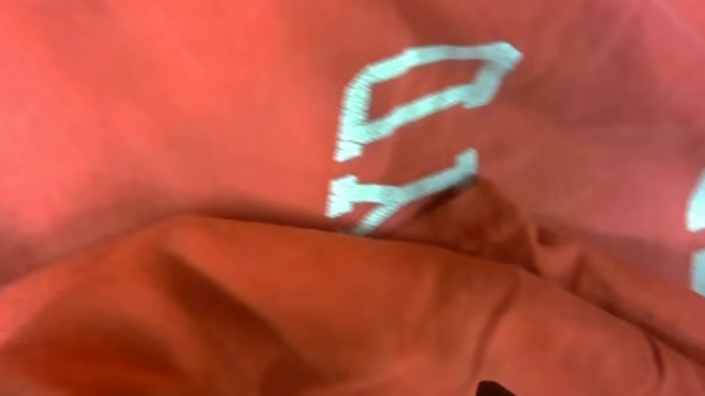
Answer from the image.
### Say how far the surface at (588, 226) is from the surface at (65, 258).
approx 13.3 centimetres

### what is distance of the surface at (65, 258) to the camera
Estimated at 10.8 centimetres.

### Checking: how far is the surface at (357, 43) from the surface at (555, 273)?
It comes to 7.9 centimetres.

### How much distance separates the camera from the surface at (326, 68)?
Looks like 11.9 centimetres.

### how far away is the surface at (555, 273) from the camera in this shot
Close to 14.5 centimetres.

### Give the 3D distance separating the surface at (378, 114) and the surface at (80, 121).
Looks like 6.5 centimetres.

### Now determine: the surface at (588, 226) or the surface at (357, 43), which is farther from the camera?
It's the surface at (588, 226).

